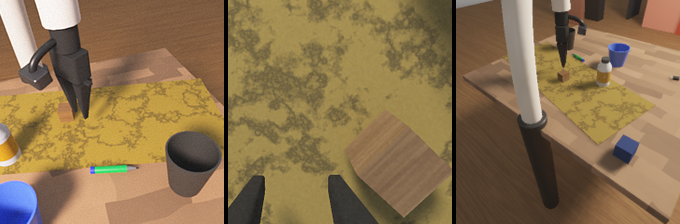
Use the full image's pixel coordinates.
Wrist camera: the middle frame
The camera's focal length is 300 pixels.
Say the depth of the cube located at (397, 163).
Answer: 14.7 cm
Please tell me the depth of the point at (306, 105) as seen from the camera.
Answer: 16.6 cm
Could you estimate how much farther the point at (444, 131) is from the camera than the point at (261, 51)?
Answer: 3.1 cm
The point at (261, 51) to the cube located at (397, 163), how far?
Answer: 9.0 cm
From where this photo was taken, how far away is the point at (269, 114)?
Answer: 16.4 cm
